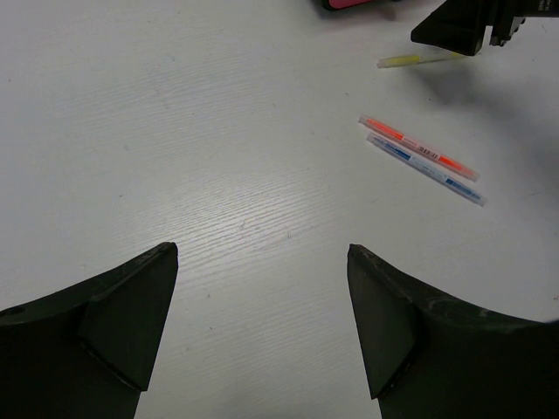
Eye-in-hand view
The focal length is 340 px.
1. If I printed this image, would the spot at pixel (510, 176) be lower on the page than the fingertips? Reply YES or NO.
NO
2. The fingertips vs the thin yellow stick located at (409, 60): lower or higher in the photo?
lower
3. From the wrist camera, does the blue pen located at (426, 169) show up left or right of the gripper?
right
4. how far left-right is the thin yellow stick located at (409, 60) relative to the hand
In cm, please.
right by 17.5 cm
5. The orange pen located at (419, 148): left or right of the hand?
right
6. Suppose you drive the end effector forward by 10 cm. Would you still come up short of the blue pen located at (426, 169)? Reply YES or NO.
YES
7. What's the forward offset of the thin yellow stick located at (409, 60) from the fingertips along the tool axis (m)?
0.341 m
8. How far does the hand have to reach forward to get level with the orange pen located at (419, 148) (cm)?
22.6 cm
